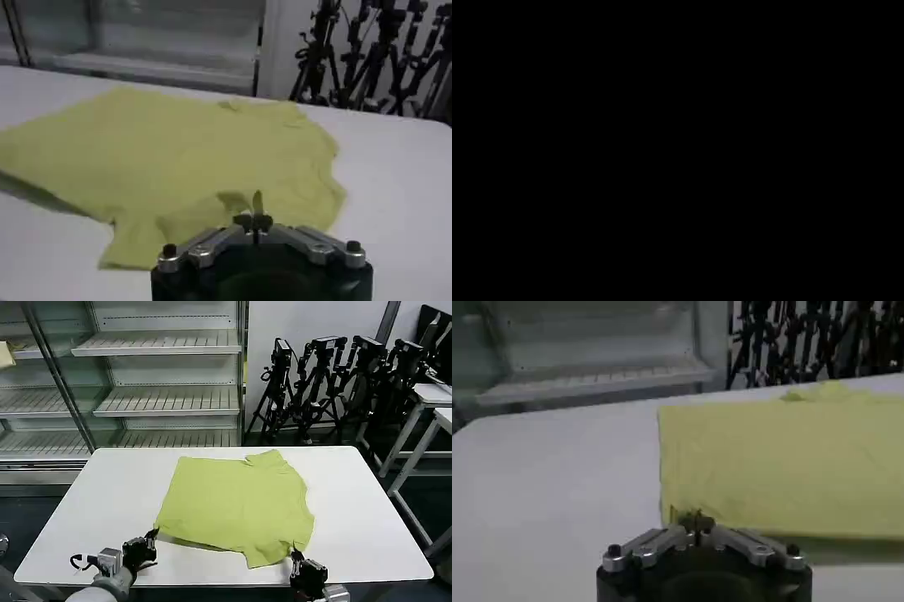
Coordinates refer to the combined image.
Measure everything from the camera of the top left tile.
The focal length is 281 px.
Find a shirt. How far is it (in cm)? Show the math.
Position in the image: (175, 160)
Endpoints: (47, 197), (330, 135)
Apparent size = sqrt((330 - 47)**2 + (197 - 135)**2) = 290 px
Actual size ~ 44.5 cm
Distance = focal length * actual size / apparent size = 281 * 44.5 / 290 = 43.1 cm
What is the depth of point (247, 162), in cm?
41.7
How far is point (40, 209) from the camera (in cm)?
29.0
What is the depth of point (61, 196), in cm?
30.8
